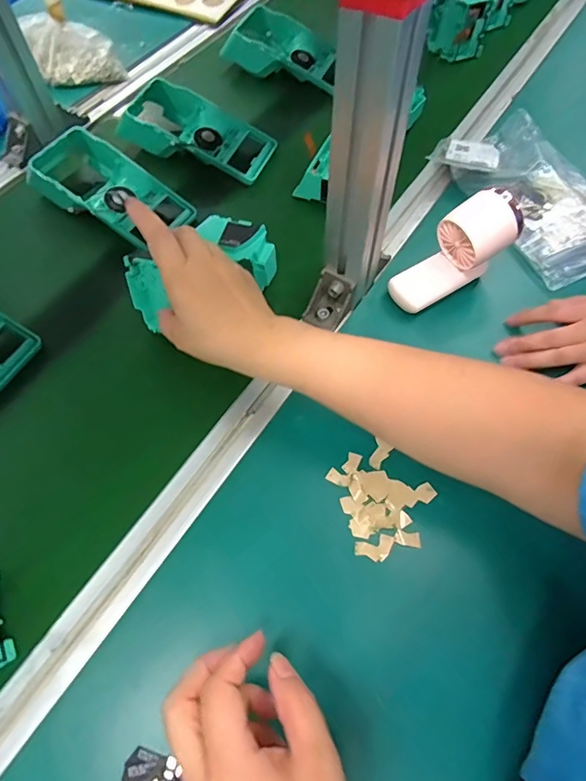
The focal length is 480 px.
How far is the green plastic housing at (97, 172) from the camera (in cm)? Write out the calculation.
Opposite edges: (60, 135), (190, 224)
True size: about 17.7 cm
Apparent size = sqrt((190 - 60)^2 + (224 - 135)^2) = 158 px
Distance = focal length * true size / apparent size = 480 * 17.7 / 158 = 53.8 cm
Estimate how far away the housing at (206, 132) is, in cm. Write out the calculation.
Opposite edges: (132, 101), (261, 172)
True size: about 17.9 cm
Apparent size = sqrt((261 - 132)^2 + (172 - 101)^2) = 147 px
Distance = focal length * true size / apparent size = 480 * 17.9 / 147 = 58.4 cm
